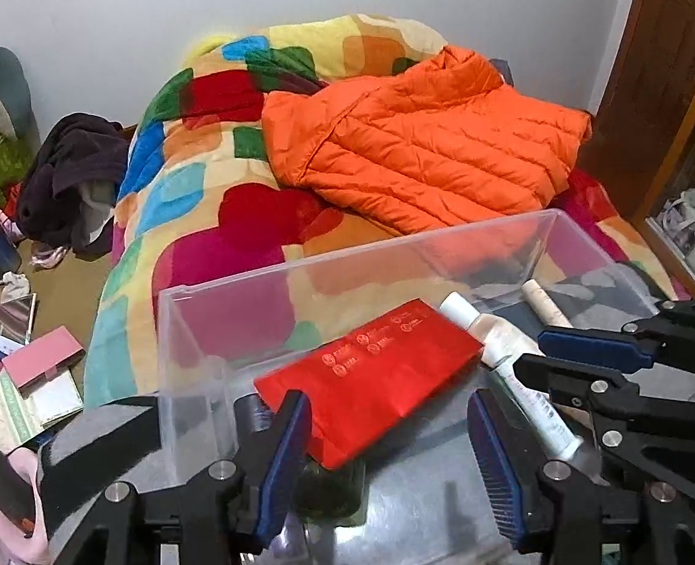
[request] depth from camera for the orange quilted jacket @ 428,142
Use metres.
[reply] Maybe 0.467 m.
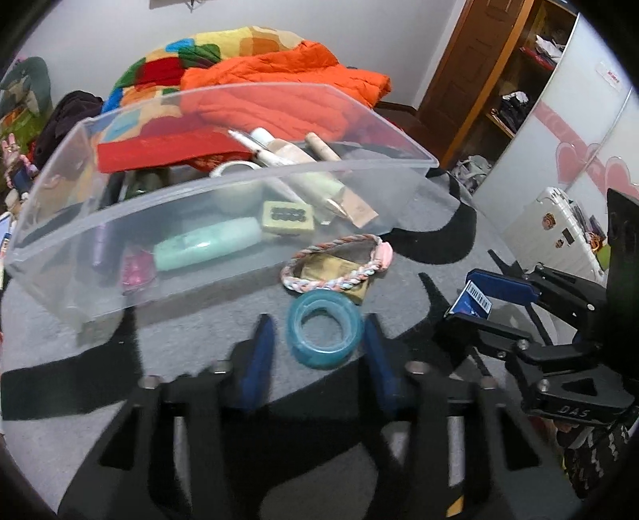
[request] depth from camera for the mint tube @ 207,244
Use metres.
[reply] Maybe 0.111 m.
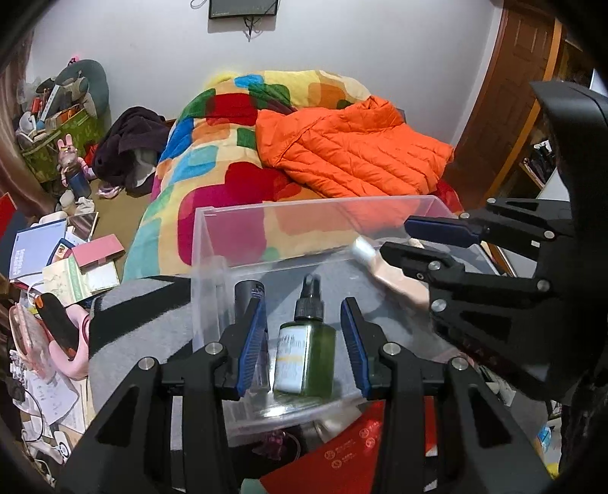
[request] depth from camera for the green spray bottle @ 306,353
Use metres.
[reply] Maybe 0.126 m.
